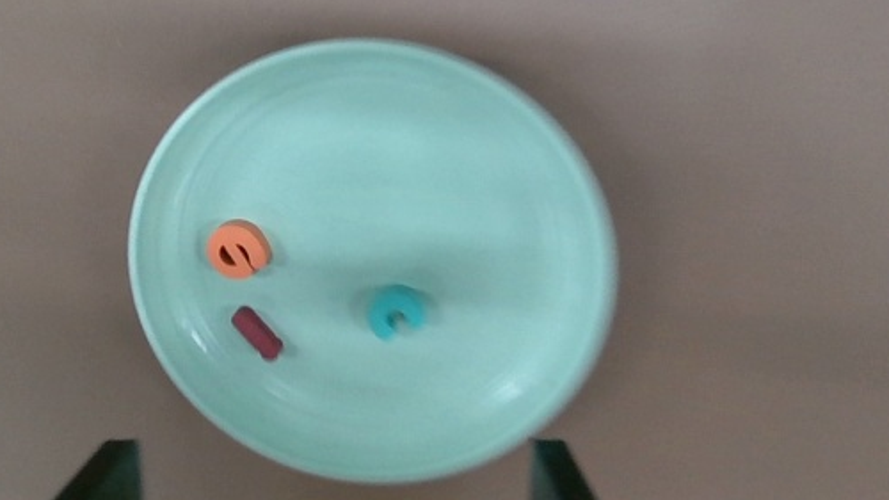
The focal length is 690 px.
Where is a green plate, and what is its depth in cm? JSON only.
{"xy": [388, 162], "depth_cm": 28.6}
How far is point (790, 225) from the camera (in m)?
0.288
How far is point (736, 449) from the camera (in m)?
0.326
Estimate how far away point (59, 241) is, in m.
0.315
